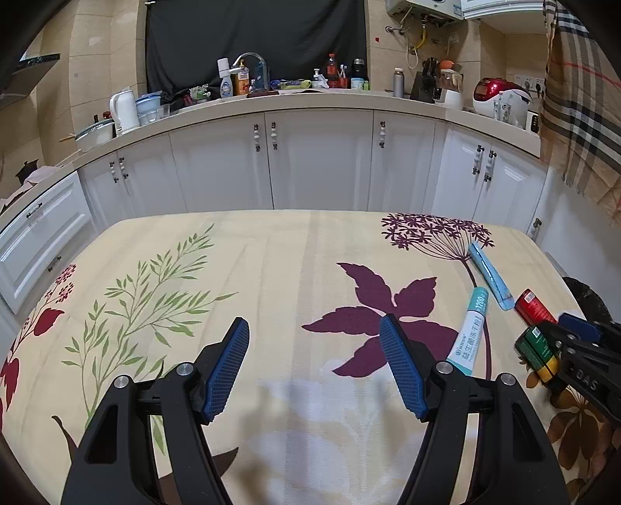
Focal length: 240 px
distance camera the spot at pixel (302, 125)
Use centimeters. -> 84.1 cm
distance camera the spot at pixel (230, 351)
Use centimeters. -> 9.0 cm
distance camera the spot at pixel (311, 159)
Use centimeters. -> 93.8 cm
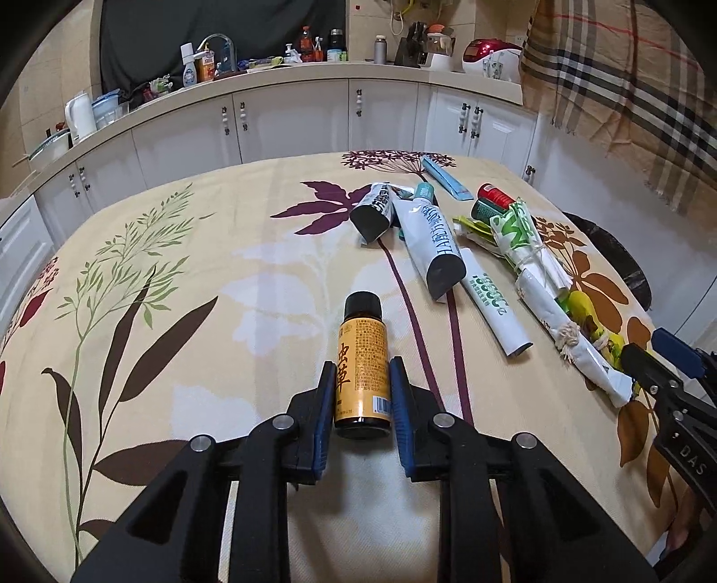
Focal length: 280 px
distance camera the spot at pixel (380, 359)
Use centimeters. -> 11.3 cm
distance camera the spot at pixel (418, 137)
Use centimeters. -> 105.4 cm
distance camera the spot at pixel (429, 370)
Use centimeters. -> 13.6 cm
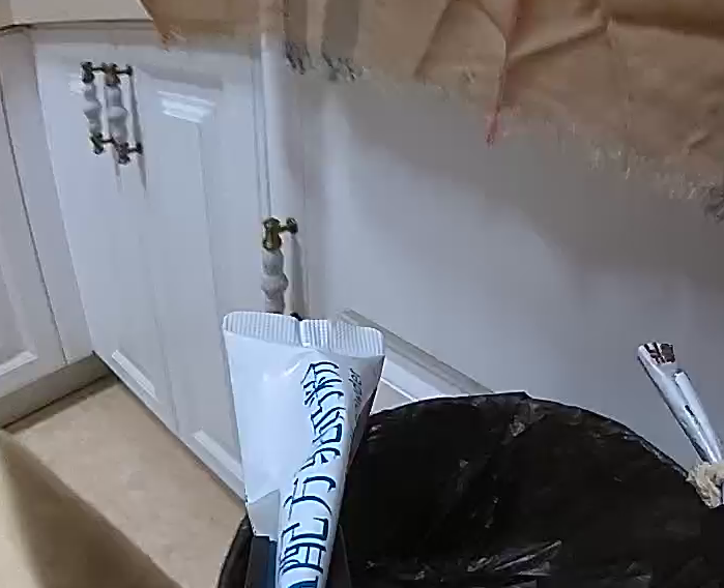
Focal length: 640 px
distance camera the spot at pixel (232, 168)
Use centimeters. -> 56.9 cm
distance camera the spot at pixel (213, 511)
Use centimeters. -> 91.9 cm
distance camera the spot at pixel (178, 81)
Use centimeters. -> 58.1 cm
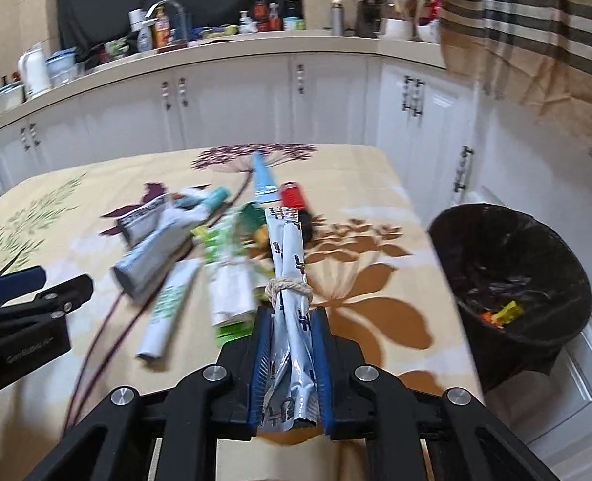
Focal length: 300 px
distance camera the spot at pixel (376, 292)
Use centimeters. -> 20.3 cm
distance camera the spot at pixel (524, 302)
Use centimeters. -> 36.8 cm
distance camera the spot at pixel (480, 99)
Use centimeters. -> 51.4 cm
